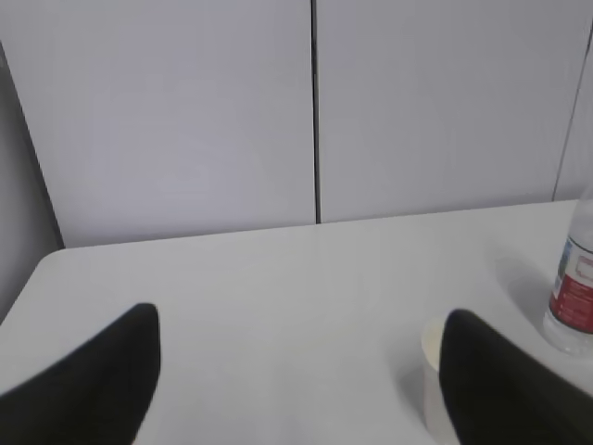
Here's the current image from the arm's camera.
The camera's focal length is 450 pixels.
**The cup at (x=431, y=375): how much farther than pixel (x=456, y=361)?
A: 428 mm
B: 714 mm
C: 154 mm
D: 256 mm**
D: 256 mm

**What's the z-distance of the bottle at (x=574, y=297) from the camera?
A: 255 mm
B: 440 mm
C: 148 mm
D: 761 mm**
B: 440 mm

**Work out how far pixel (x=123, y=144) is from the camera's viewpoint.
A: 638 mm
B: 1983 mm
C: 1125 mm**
A: 638 mm

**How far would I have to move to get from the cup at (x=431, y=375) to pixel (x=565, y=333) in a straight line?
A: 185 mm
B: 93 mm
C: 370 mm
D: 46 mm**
A: 185 mm

